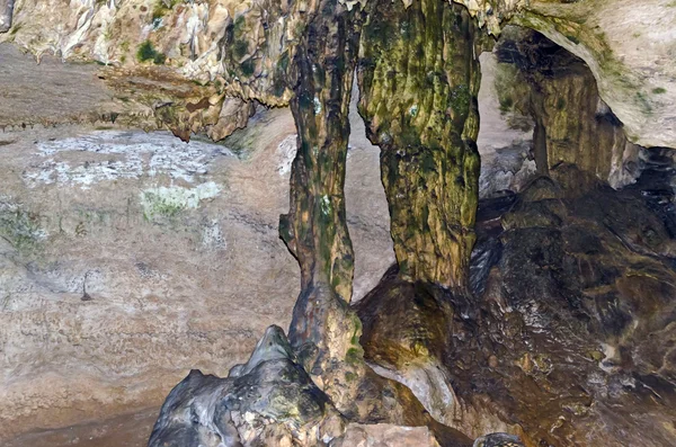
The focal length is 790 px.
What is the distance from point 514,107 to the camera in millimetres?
4223

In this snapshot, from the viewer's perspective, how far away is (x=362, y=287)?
13.5 feet

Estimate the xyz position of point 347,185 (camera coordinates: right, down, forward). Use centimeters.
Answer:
(5, -20, 415)

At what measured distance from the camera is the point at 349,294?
3400mm

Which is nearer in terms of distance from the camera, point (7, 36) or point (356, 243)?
point (7, 36)

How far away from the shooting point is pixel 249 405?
273 centimetres

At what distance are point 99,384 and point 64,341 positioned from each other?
0.25m

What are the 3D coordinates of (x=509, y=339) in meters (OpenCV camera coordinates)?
(0.77, 0.52, 3.55)

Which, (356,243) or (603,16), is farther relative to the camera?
(356,243)

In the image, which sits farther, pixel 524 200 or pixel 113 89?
pixel 524 200

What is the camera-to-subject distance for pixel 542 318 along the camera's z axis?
3.62m

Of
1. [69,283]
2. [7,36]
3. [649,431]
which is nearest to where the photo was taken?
[7,36]

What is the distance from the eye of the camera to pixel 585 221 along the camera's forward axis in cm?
394

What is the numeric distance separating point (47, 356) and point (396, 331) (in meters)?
1.59

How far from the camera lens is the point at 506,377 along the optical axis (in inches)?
134

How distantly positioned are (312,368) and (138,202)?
1273 millimetres

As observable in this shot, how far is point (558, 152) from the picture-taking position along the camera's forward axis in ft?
13.5

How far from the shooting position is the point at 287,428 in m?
2.72

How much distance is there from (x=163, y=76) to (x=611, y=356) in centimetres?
218

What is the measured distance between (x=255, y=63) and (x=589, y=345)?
188 cm

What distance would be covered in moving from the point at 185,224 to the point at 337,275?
0.92m

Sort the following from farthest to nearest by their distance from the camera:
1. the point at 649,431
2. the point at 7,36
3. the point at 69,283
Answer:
the point at 69,283, the point at 649,431, the point at 7,36

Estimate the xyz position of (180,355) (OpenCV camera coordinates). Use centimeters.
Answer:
(-76, 63, 381)
